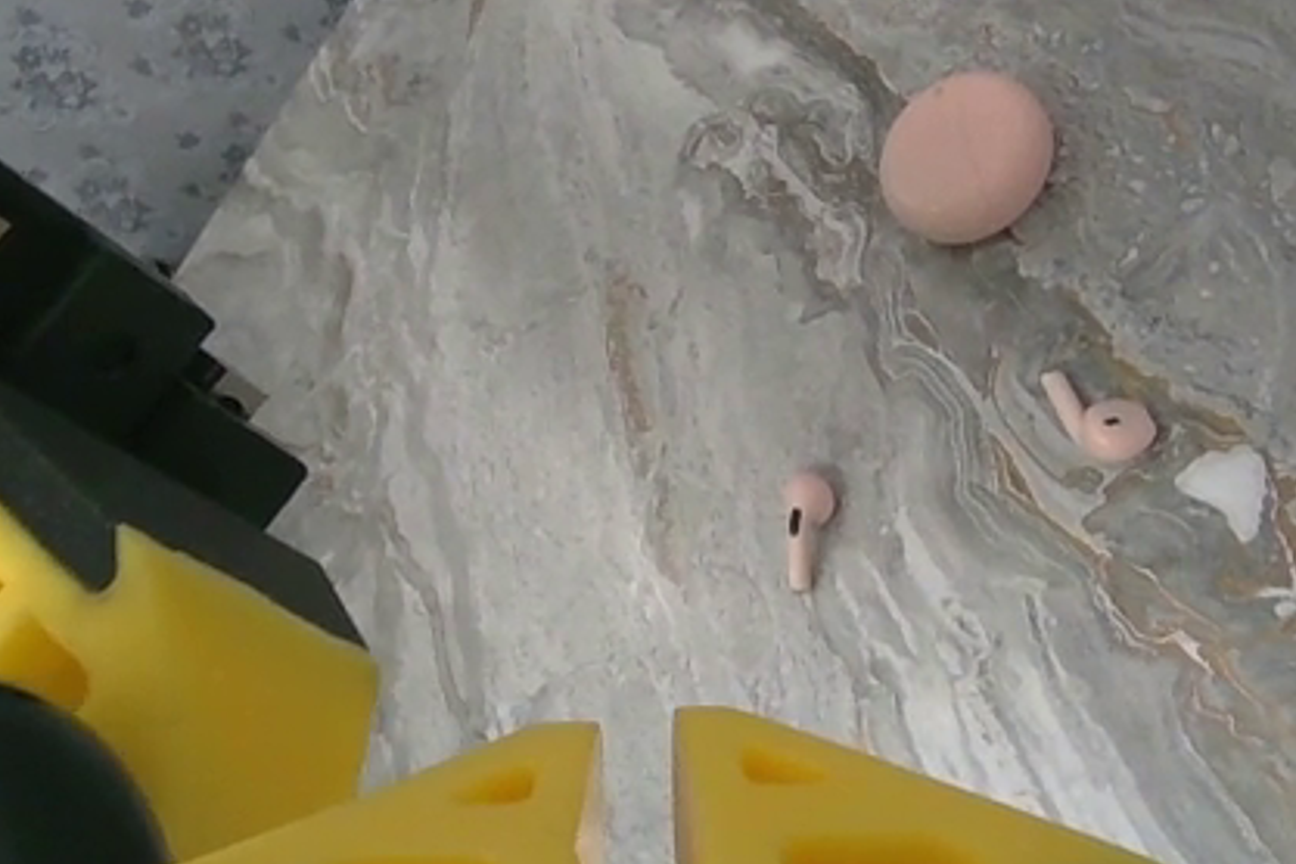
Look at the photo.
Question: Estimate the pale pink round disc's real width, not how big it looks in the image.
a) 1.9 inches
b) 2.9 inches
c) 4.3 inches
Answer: a)

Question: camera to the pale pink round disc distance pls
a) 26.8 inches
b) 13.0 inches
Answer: b)

